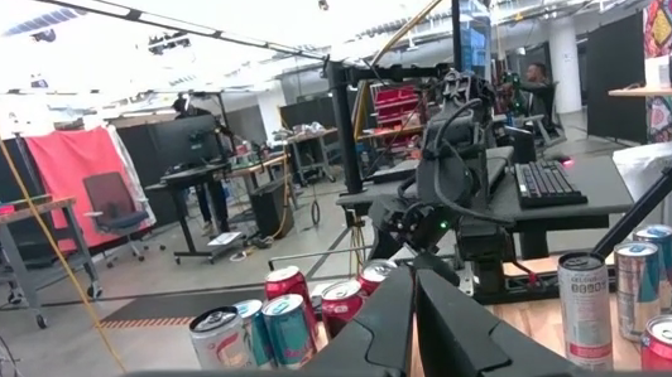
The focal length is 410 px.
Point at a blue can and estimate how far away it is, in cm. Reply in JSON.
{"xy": [284, 310], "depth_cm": 49.4}
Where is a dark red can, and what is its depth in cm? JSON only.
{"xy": [287, 281], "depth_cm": 62.9}
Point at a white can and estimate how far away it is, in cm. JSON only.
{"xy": [581, 266], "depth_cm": 50.6}
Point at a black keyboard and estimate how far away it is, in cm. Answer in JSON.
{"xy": [547, 191], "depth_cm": 106.5}
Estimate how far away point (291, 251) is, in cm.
402.6
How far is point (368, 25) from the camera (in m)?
5.14
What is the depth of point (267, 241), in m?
4.47
